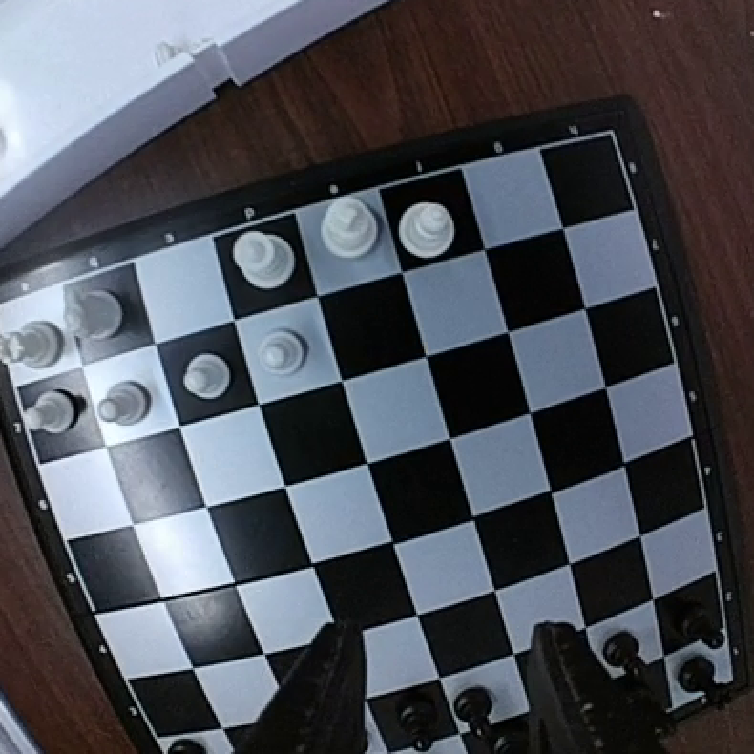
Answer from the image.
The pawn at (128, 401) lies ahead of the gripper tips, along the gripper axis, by 118 millimetres.
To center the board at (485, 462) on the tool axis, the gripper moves 16 millimetres right and 59 millimetres down.
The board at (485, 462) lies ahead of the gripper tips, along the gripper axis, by 131 millimetres.
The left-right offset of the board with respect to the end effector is 16 millimetres right.
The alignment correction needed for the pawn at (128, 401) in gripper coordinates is 112 millimetres left and 28 millimetres down.
